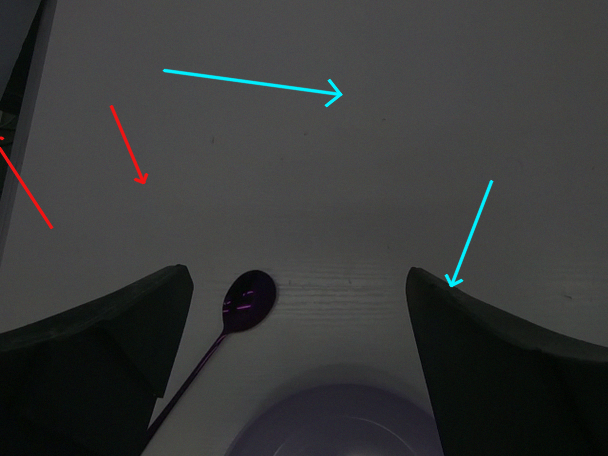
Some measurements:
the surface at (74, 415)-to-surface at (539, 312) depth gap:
218 mm
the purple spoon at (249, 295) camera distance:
303 mm
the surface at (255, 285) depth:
306 mm
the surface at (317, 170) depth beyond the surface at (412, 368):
51 mm
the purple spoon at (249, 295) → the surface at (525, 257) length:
234 mm
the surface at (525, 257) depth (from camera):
311 mm
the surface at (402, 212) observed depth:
331 mm
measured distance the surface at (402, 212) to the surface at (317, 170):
87 mm
